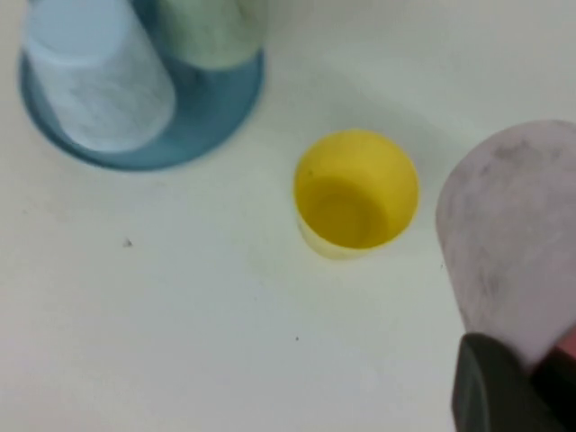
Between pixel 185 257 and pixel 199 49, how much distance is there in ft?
0.48

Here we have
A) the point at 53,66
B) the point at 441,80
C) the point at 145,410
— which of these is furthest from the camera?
the point at 441,80

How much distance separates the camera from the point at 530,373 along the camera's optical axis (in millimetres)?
100

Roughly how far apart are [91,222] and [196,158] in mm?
91

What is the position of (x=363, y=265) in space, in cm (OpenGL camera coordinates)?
(5.7, -2.9, -40.7)

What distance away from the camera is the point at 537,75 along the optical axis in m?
0.47

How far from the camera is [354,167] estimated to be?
0.37 meters

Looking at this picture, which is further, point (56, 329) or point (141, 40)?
point (56, 329)

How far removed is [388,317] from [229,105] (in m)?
0.21

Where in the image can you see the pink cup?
[508,238]

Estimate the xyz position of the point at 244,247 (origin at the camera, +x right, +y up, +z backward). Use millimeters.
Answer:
(-31, -14, -407)

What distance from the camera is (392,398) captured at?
0.38 meters

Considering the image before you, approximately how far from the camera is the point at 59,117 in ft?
1.10

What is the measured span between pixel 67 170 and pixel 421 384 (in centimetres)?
30.3

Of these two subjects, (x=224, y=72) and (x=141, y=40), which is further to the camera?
(x=224, y=72)

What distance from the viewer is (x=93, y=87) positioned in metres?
0.30

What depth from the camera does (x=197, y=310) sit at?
391 mm

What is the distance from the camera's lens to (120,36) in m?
0.29
